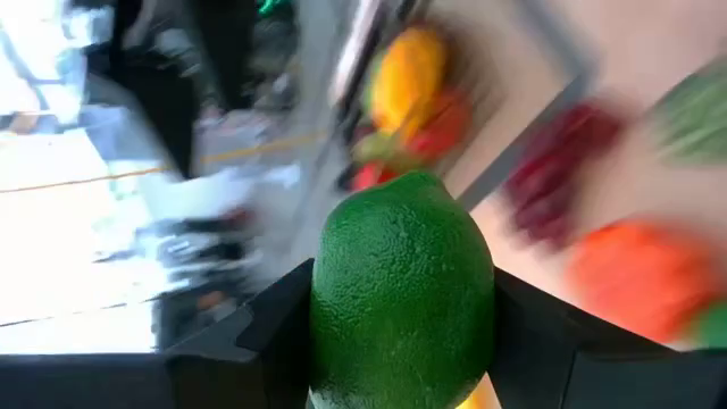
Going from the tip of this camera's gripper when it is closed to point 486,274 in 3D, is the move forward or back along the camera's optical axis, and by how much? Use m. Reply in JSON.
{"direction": "back", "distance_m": 0.028}

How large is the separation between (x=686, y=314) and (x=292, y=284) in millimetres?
228

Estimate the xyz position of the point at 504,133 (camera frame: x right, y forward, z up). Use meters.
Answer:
(0.142, 0.376, 0.077)

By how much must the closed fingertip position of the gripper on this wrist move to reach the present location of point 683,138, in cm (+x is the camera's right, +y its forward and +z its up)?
(15.7, 8.2, 5.6)

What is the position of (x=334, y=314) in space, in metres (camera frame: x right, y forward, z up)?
(-0.007, 0.077, -0.022)

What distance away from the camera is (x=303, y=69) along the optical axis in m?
4.340

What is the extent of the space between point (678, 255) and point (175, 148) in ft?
0.939

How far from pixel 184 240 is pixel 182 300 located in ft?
9.497

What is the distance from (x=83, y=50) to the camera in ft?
0.651

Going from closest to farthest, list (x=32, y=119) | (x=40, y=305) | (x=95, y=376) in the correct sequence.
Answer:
1. (x=95, y=376)
2. (x=32, y=119)
3. (x=40, y=305)

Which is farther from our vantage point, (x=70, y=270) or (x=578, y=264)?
(x=70, y=270)

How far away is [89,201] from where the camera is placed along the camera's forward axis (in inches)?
154.79

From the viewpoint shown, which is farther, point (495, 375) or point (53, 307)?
point (53, 307)

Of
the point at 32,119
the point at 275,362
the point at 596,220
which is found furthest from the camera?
the point at 32,119

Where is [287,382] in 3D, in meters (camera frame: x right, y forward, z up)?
(-0.015, 0.068, -0.032)

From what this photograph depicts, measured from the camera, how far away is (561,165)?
0.920 ft

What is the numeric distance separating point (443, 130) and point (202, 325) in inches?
110.41

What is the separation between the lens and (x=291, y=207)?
193.39 inches

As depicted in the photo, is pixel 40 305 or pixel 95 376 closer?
pixel 95 376

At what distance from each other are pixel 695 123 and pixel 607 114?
8.7 cm

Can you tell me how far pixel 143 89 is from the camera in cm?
20.3

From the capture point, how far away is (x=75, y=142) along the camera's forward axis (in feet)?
11.743

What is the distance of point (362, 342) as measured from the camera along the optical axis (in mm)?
74

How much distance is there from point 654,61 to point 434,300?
27.9 centimetres

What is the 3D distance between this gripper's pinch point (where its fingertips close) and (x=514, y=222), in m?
0.248

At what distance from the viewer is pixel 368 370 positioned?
0.074 metres

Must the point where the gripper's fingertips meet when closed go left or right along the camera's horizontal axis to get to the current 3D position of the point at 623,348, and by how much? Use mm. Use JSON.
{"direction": "right", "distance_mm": 29}
